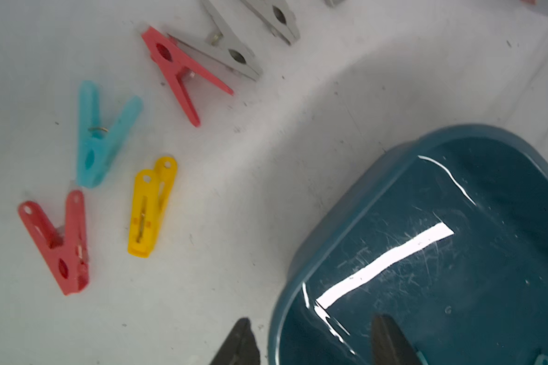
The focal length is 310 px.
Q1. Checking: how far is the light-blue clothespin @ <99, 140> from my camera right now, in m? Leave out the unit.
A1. 0.175

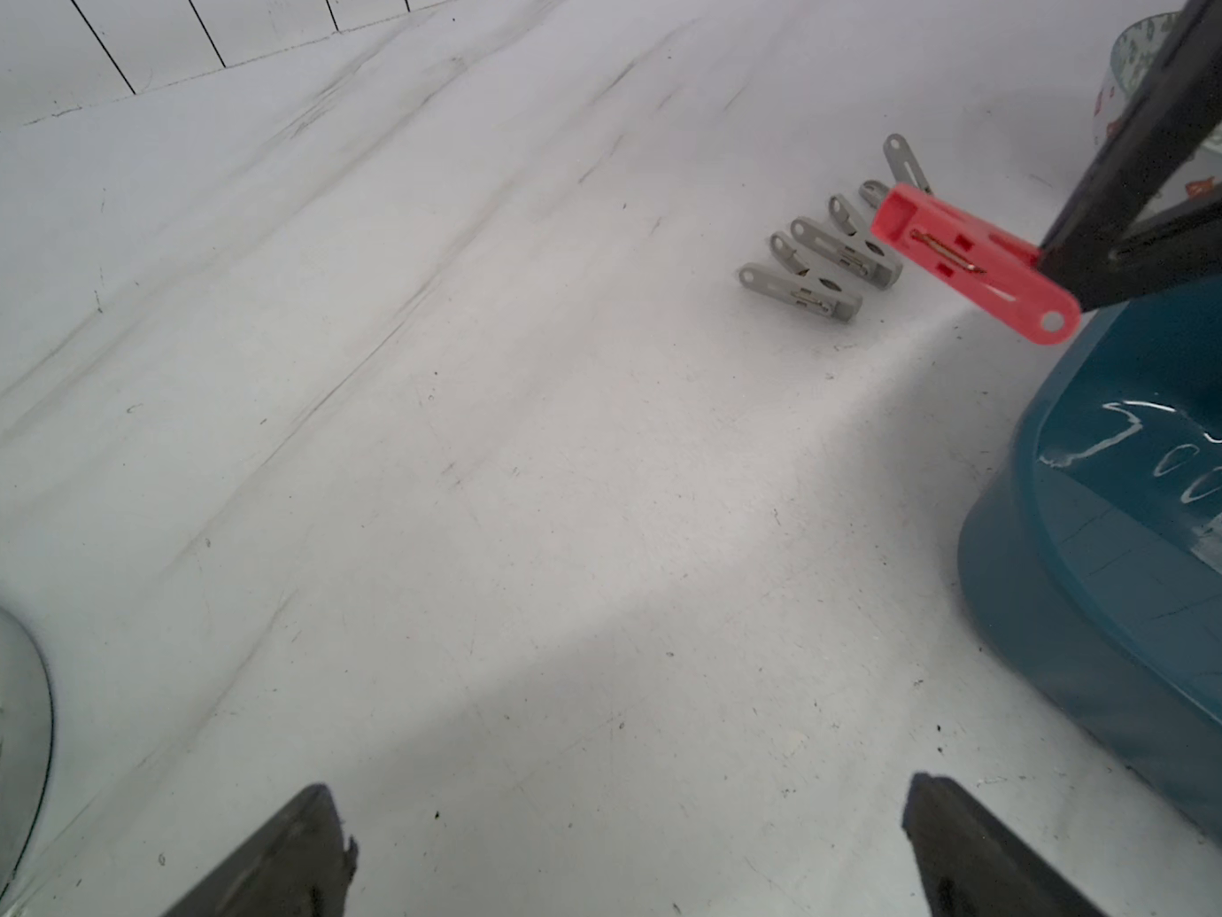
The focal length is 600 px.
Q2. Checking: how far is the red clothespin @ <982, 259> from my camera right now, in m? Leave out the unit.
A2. 0.117

